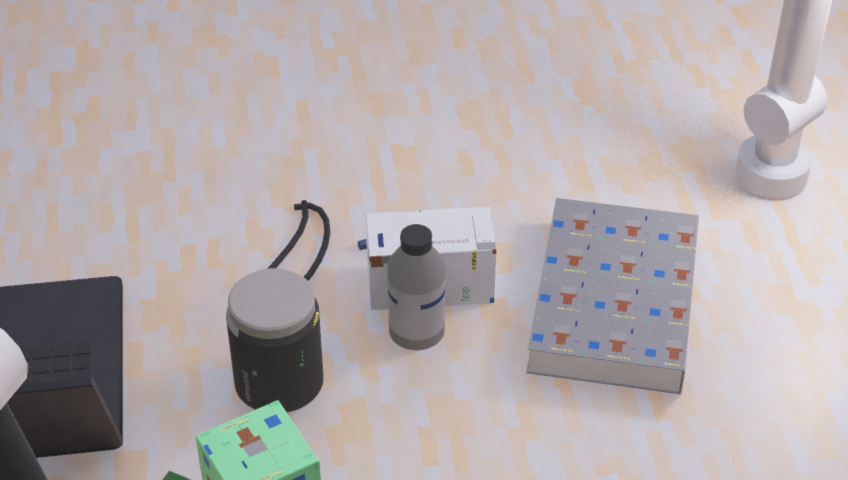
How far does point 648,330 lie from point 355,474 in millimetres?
316

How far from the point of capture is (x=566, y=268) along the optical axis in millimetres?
1606

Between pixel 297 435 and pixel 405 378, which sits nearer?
pixel 297 435

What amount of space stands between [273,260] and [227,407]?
0.658 ft

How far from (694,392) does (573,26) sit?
1.939 ft

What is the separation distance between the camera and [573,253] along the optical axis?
162.1 centimetres

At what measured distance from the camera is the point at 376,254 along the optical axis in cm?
156.1

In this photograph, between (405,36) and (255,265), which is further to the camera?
(405,36)

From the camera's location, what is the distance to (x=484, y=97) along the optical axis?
6.093ft

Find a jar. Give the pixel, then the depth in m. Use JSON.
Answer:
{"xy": [275, 339], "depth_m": 1.443}

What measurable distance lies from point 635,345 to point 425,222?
0.241 meters

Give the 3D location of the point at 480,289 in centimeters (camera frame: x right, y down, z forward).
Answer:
(5.6, 4.9, 160.3)

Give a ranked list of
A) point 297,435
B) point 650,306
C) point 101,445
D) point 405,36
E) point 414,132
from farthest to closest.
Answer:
1. point 405,36
2. point 414,132
3. point 650,306
4. point 101,445
5. point 297,435

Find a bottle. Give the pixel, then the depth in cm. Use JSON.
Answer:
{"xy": [416, 290], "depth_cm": 151.4}

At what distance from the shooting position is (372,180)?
1.753m

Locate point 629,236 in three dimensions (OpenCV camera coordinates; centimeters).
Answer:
(20.9, -0.4, 163.9)

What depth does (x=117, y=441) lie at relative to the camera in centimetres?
146.1

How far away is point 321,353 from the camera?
150.8cm

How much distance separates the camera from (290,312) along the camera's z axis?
1446 mm
